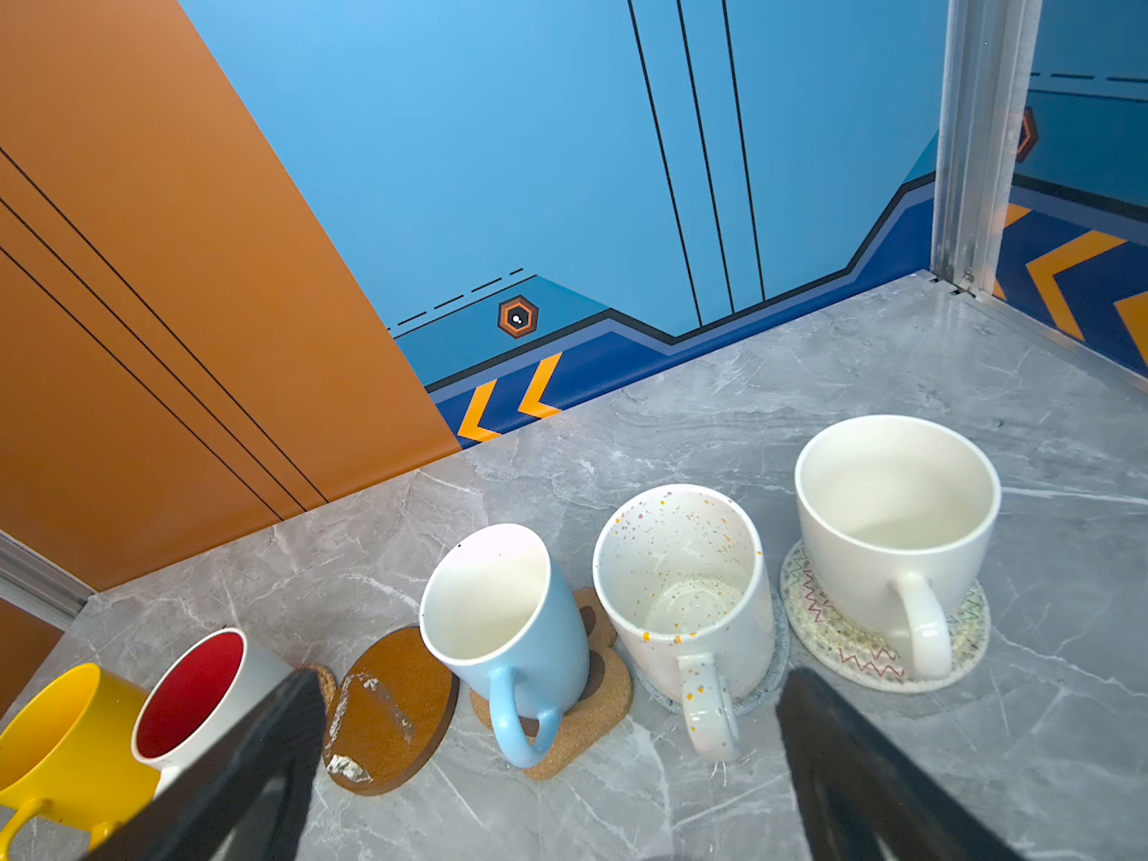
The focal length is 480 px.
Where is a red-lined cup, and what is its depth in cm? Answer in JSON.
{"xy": [242, 661], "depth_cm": 34.2}
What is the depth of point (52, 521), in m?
0.630
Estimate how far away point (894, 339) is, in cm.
44.9
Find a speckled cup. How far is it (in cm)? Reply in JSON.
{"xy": [682, 584], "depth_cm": 33.9}
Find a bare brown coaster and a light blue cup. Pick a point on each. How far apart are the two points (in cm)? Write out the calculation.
Bare brown coaster: pixel (400, 692), depth ≈ 36.8 cm
Light blue cup: pixel (500, 620), depth ≈ 32.5 cm
Gap in the image plane ≈ 10.6 cm
Depth gap = 36.8 - 32.5 = 4.3 cm
Total distance = sqrt(gap in the image plane^2 + depth gap^2) = sqrt(10.6^2 + 4.3^2) = 11.4 cm
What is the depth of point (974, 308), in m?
0.439
